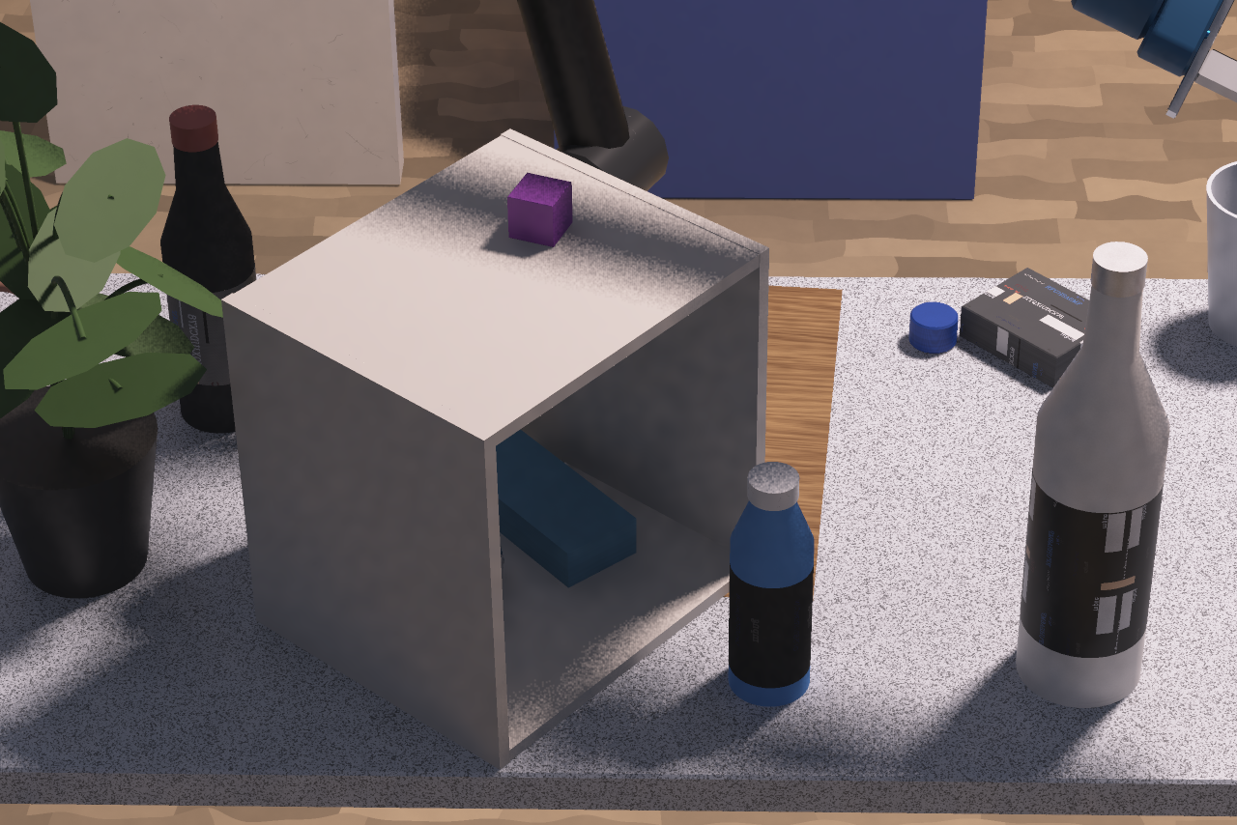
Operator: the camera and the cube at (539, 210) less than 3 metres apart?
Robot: Yes
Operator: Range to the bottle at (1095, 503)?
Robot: It's 1.75 metres away.
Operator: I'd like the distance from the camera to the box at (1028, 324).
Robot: 2.12 metres, roughly.
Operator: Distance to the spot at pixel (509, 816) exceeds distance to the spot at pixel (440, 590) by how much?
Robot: Something like 1.12 metres.
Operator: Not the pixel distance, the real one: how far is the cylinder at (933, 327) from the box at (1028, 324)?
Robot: Close to 0.07 metres.
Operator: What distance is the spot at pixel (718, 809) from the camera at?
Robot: 1.81 metres.
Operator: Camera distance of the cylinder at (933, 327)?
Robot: Somewhere near 2.12 metres.
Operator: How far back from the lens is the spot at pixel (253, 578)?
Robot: 1.89 metres or so.
